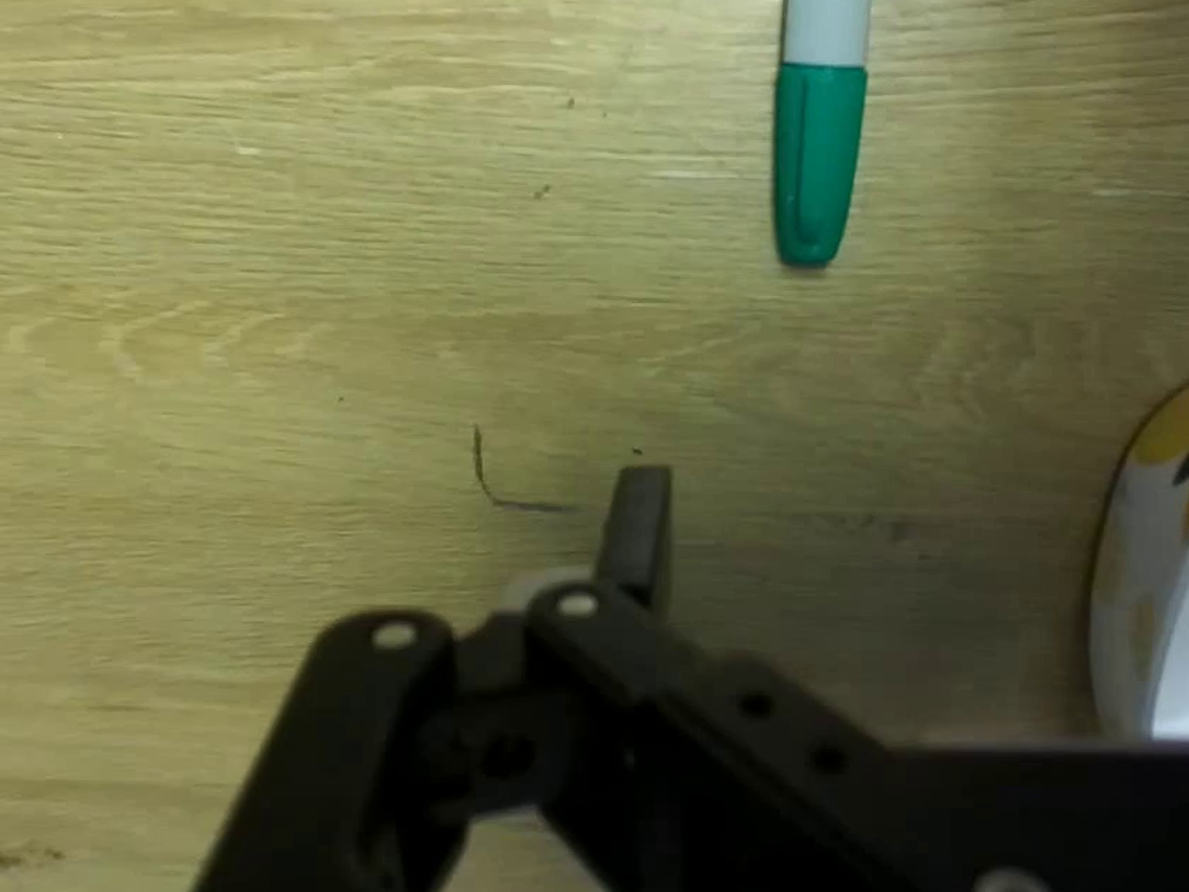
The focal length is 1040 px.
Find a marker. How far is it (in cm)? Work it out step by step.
Location: (821, 81)
Endpoints: (778, 79), (864, 86)
Apparent size = √((864 - 778)² + (86 - 79)²) = 86 px
True size ≈ 2.2 cm
Depth = focal length · true size / apparent size = 1040 · 2.2 / 86 = 26.6 cm
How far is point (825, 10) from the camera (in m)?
0.253
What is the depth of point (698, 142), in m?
0.278
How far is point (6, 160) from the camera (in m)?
0.277
